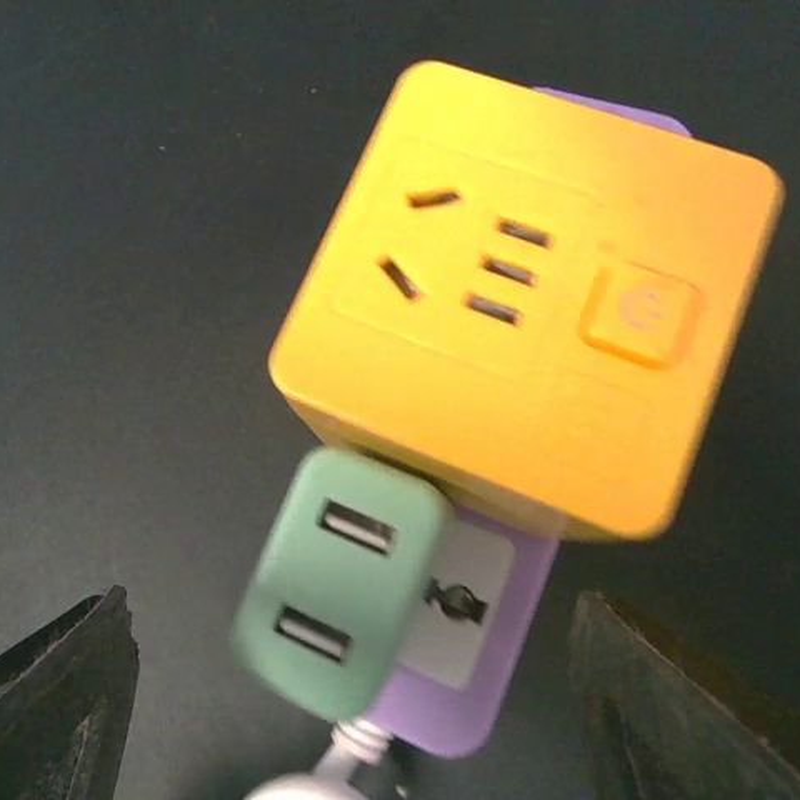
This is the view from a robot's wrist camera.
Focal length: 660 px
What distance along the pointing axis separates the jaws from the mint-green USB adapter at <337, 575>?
about 10 mm
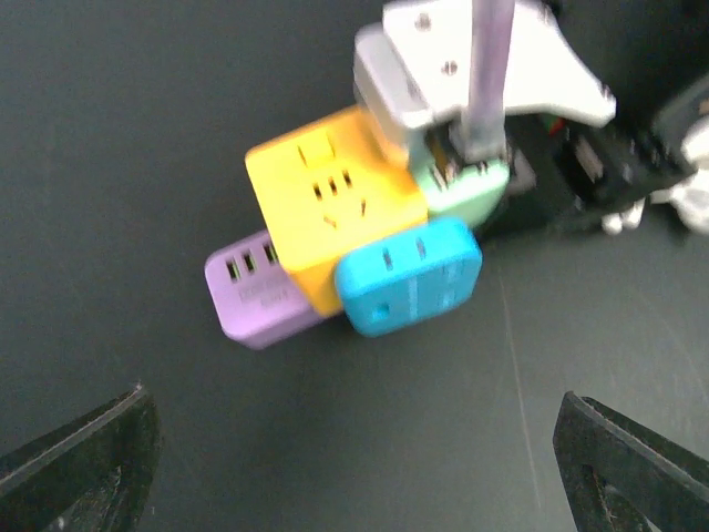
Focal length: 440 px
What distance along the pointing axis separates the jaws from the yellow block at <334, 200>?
about 88 mm
